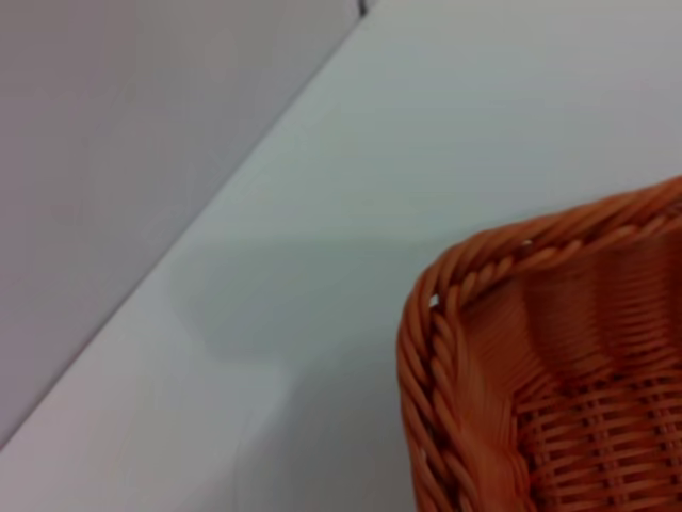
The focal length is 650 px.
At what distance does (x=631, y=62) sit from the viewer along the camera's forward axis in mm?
299

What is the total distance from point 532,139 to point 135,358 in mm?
211

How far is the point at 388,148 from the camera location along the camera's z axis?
307 mm

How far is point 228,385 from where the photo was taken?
29.6 centimetres

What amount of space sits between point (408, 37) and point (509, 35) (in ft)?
0.160

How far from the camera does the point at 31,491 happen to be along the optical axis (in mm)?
297

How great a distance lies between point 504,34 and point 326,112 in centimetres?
9.4

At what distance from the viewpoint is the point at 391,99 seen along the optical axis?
31.5 cm

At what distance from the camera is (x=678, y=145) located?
281 millimetres

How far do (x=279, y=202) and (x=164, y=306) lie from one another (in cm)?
7.5

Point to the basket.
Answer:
(554, 373)

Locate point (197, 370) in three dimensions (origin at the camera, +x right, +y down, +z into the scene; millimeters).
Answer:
(-63, 52, 300)

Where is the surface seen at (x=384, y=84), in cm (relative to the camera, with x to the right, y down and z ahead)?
(2.5, -8.5, 31.9)

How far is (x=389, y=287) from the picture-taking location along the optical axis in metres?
0.289

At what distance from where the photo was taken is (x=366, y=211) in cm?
30.0
